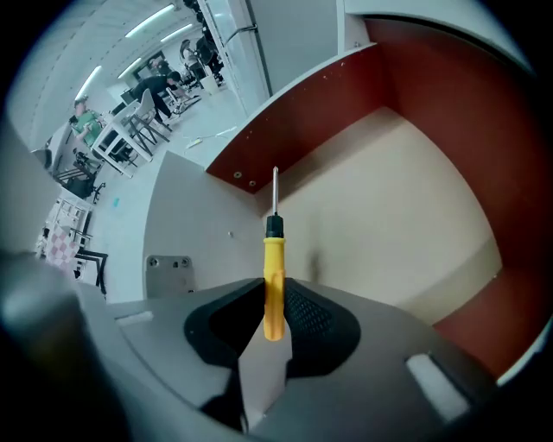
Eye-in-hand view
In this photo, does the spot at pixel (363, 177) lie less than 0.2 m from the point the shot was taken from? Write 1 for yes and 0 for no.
1

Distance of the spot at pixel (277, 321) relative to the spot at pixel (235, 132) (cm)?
About 20.9 cm apart.

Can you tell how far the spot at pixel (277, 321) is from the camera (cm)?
The depth is 9.8 cm.

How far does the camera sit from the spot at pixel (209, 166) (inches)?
About 6.3 in.

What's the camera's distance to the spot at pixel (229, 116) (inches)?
The camera is 50.0 in from the spot at pixel (229, 116).

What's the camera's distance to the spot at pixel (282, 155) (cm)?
18.3 cm.

